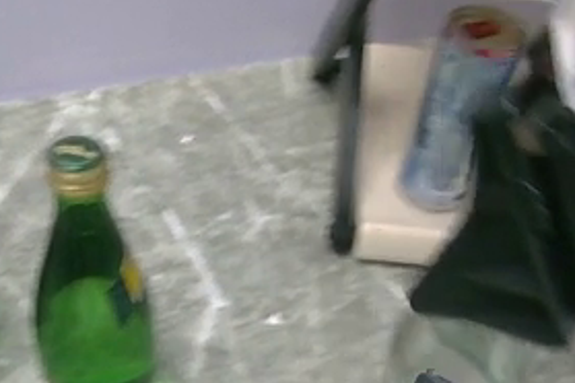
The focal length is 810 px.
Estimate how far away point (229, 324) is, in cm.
53.7
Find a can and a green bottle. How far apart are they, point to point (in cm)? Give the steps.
Can: at (481, 46), depth ~ 48.7 cm
Green bottle: at (91, 314), depth ~ 40.4 cm
Offset across the image ~ 27.5 cm
Depth offset = 48.7 - 40.4 = 8.3 cm
Distance = sqrt(offset across the image**2 + depth offset**2) = sqrt(27.5**2 + 8.3**2) = 28.7 cm
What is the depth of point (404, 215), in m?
0.575
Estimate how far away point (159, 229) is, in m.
0.592
